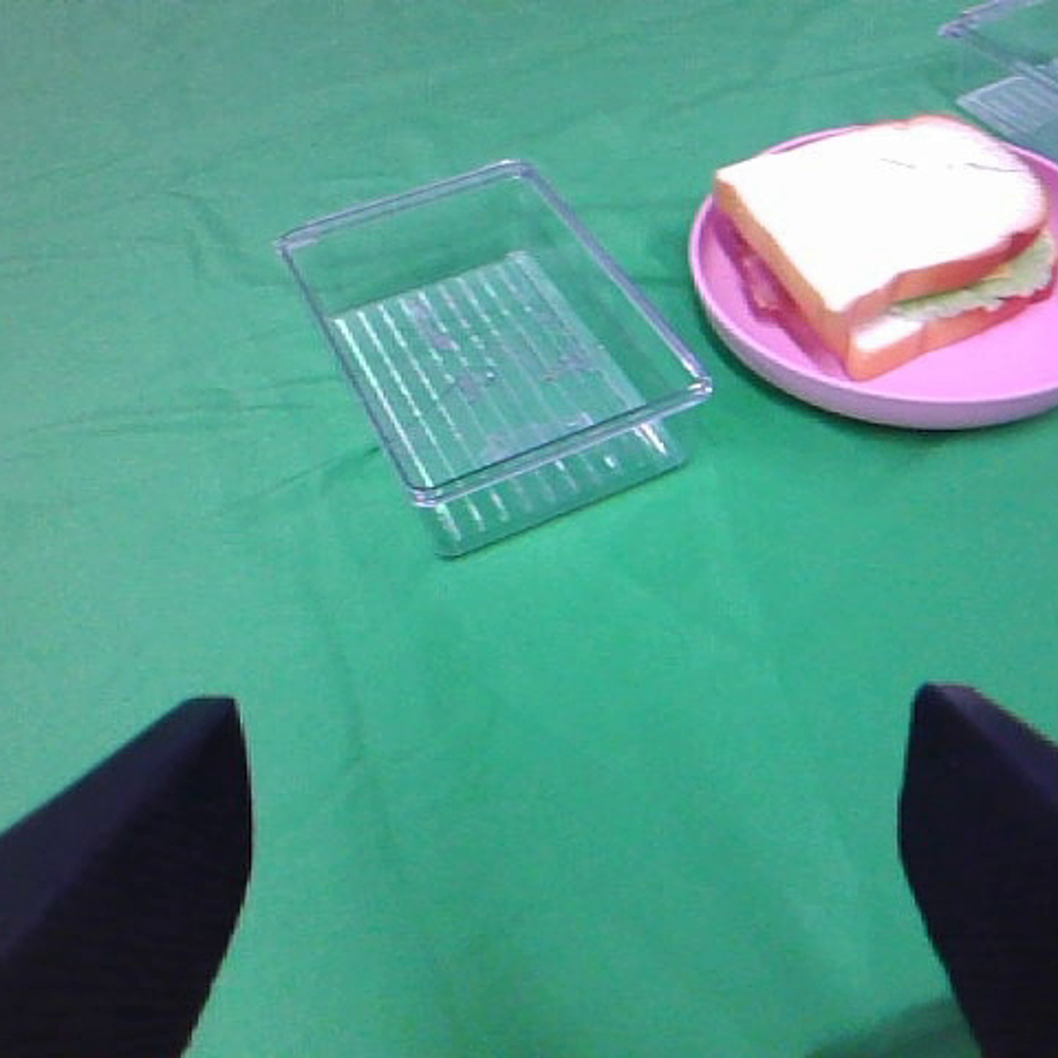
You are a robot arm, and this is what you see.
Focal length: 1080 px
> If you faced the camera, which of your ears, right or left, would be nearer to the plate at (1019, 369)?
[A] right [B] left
[B] left
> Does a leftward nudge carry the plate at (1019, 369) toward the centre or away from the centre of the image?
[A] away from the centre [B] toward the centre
[B] toward the centre
